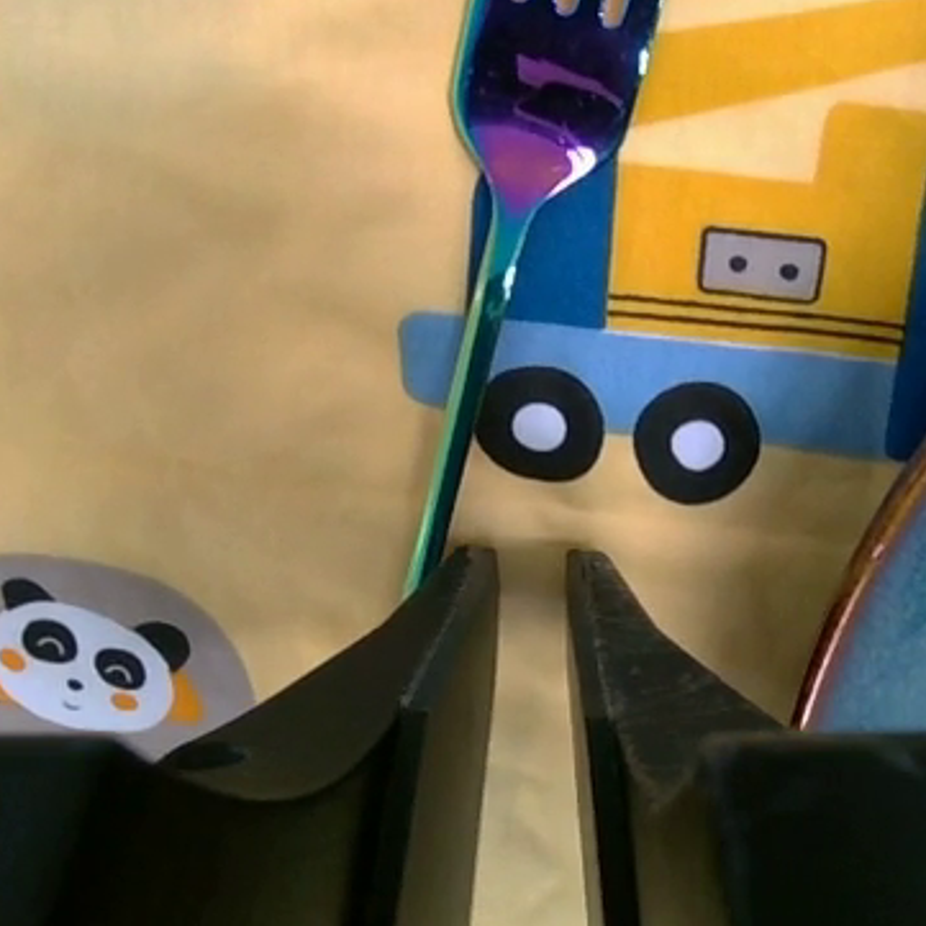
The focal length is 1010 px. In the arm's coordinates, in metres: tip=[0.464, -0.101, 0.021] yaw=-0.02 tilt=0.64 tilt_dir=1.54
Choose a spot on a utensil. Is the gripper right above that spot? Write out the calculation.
Utensil: at (547, 78)
Where the gripper would land: (524, 567)
Gap right in the image ≈ 0.004 m
Gap up in the image ≈ 0.068 m
Image right, in the arm's axes = (cos(yaw), sin(yaw)) = (cos(-0.02), sin(-0.02)) = (1.000, -0.020)
Image up, in the arm's axes = (-sin(yaw), cos(yaw)) = (0.020, 1.000)
Move = gap right × image right + gap up × image up = 0.004 × (1.000, -0.020) + 0.068 × (0.020, 1.000) = (0.005, 0.068) m
Target = tip + move = (0.464, -0.101) + (0.005, 0.068) = (0.469, -0.033) m
Distance to move = √(0.005² + 0.068²) = 0.068 m
Lined up (within 0.02 m)? 0.068 ≥ 0.02, so no
